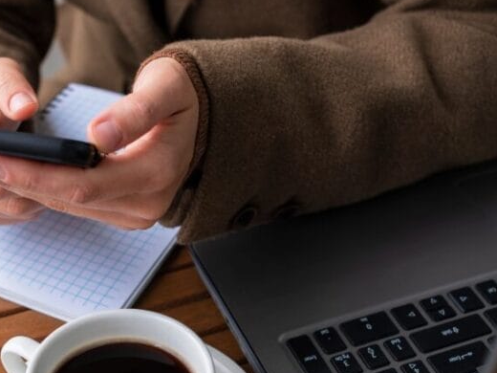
Operator: What is the depth value of the jacket cuff near x=199, y=141, in metres? Round it.
Robot: Depth: 0.84 m.
Operator: What's the distance from my viewpoint to the black smartphone, in metres? Round it.
Robot: The black smartphone sits about 0.78 m away.
